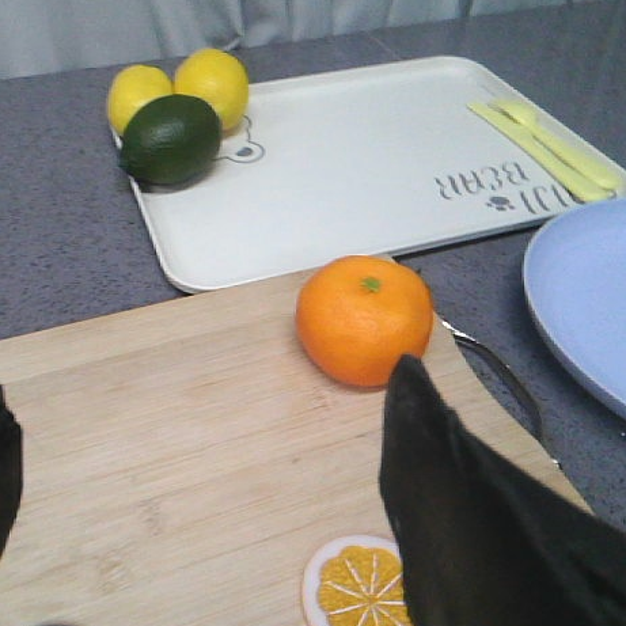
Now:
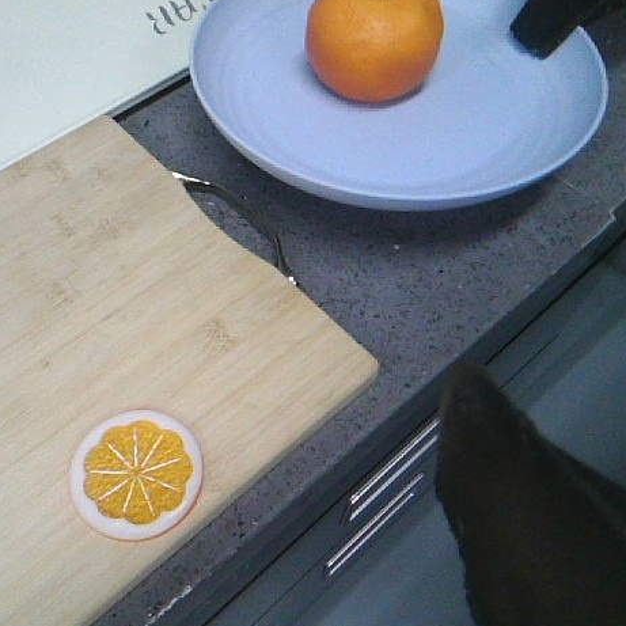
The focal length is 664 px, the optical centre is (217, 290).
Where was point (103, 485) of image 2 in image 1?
[336, 600]
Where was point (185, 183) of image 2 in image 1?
[454, 335]
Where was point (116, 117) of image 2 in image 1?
[394, 258]
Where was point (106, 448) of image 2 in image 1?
[343, 564]
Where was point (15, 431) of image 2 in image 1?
[257, 513]
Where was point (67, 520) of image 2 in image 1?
[292, 622]
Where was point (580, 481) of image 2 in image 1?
on the gripper
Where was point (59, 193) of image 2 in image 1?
hidden
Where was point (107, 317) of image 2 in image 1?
[361, 436]
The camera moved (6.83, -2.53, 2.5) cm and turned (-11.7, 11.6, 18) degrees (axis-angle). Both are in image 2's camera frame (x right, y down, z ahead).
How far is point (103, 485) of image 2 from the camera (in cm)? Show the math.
In image 1: (336, 600)
Lens distortion: small
With the camera's turn undone = (336, 600) rotated by (11.7, -11.6, -18) degrees = (260, 417)
Parallax in x = 260 - 103 = 157 px
Pixels from centre = 260 - 217 = 43 px
Depth = (focal length · move right - pixels from centre · move ahead) / parallax = (664 · 6.83 - 43 · 2.5) / 157 = (4535.12 - 107.5) / 157 = 4427.62 / 157 = 28.2 cm
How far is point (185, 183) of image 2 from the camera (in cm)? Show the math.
In image 1: (454, 335)
Lens distortion: small
With the camera's turn undone = (454, 335) rotated by (11.7, -11.6, -18) degrees = (296, 149)
Parallax in x = 296 - 185 = 111 px
Pixels from centre = 296 - 217 = 79 px
Depth = (focal length · move right - pixels from centre · move ahead) / parallax = (664 · 6.83 - 79 · 2.5) / 111 = (4535.12 - 197.5) / 111 = 4337.62 / 111 = 39.1 cm
